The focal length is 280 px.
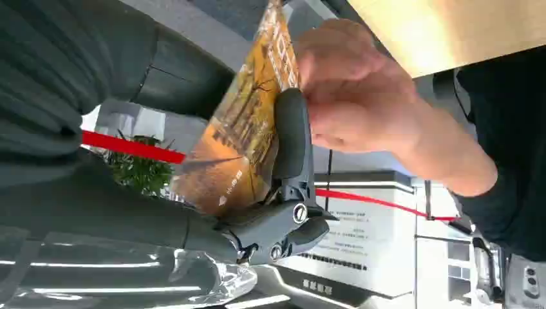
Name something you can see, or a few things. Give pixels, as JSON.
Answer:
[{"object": "orange-yellow card", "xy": [244, 136]}]

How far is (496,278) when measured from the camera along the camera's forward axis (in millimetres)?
1582
